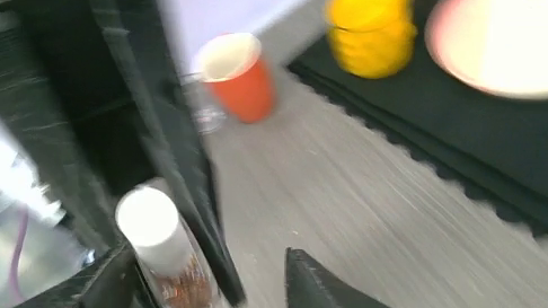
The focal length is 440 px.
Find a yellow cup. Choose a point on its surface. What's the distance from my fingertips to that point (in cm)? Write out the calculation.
Where the fingertips would meet: pixel (209, 257), depth: about 14.9 cm
Yellow cup: pixel (372, 32), depth: about 50.6 cm
Ahead = object depth - fingertip depth = 50.6 - 14.9 = 35.7 cm
Right of the fingertips: about 18.1 cm
Down from the fingertips: about -21.6 cm
Straight-line distance = sqrt(ahead^2 + right^2 + down^2) = sqrt(35.7^2 + 18.1^2 + (-21.6)^2) = 45.5 cm
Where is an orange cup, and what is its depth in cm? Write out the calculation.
Location: (232, 68)
Opposite edges: (222, 35), (249, 122)
Size in pixels = sqrt((249 - 222)^2 + (122 - 35)^2) = 91 px
True size: about 12.1 cm
Distance = focal length * true size / size in pixels = 440 * 12.1 / 91 = 58.5 cm
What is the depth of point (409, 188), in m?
0.480
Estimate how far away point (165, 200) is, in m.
0.119
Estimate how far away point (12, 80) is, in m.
0.138
